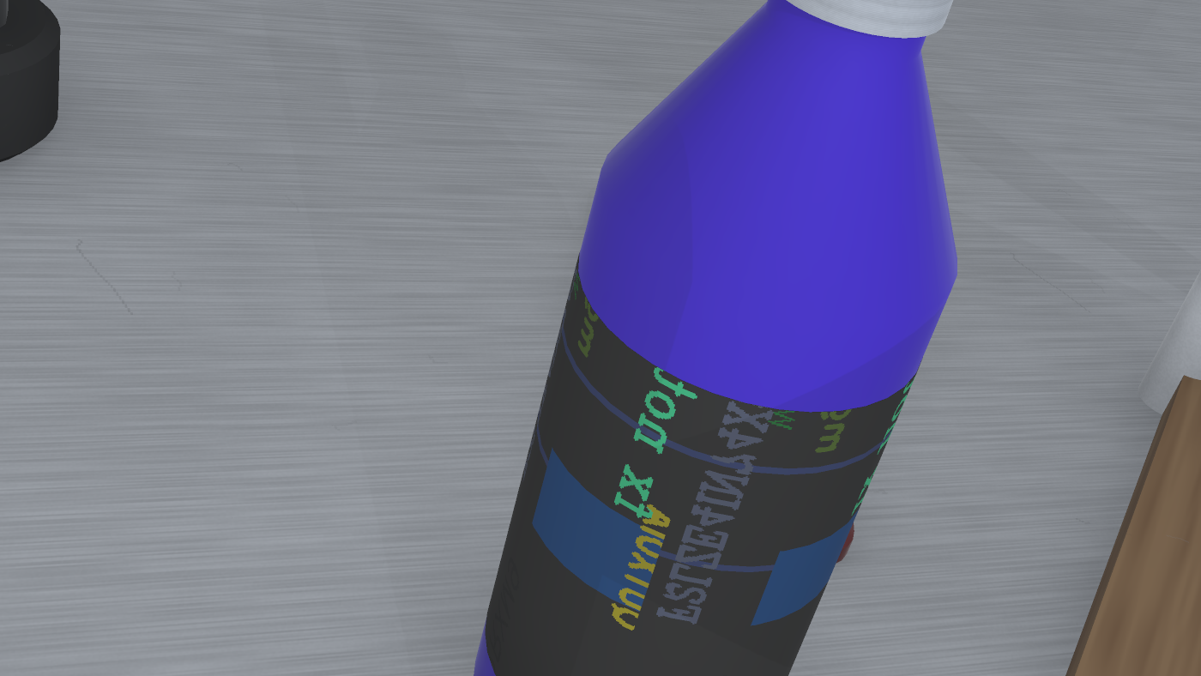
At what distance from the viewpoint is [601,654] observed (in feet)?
0.984

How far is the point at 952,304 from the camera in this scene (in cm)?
51.7

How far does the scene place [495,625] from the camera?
32.6 centimetres

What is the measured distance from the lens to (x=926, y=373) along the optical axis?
1.575 feet

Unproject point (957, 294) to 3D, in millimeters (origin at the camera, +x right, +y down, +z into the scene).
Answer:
(117, -14, 522)

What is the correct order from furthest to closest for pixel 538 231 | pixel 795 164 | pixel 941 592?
1. pixel 538 231
2. pixel 941 592
3. pixel 795 164

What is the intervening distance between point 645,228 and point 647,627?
79mm

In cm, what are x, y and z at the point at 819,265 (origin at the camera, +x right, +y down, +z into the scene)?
(3.5, -1.1, 25.1)

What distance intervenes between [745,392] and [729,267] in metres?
0.022

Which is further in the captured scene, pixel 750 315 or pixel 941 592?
pixel 941 592

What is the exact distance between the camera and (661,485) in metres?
0.275

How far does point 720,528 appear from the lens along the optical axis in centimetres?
27.8

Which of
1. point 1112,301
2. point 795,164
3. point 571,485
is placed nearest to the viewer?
point 795,164

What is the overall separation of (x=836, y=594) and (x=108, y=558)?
17.2 centimetres

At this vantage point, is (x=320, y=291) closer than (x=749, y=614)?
No

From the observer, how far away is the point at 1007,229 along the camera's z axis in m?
0.567

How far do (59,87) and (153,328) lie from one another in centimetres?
12.7

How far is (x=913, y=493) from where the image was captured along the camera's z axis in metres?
0.431

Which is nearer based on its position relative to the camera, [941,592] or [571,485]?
[571,485]

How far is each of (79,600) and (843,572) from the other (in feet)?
0.597

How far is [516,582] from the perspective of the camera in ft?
1.028

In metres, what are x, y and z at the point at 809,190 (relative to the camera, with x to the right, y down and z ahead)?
(0.033, -0.023, 0.249)

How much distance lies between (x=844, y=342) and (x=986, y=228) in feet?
1.067
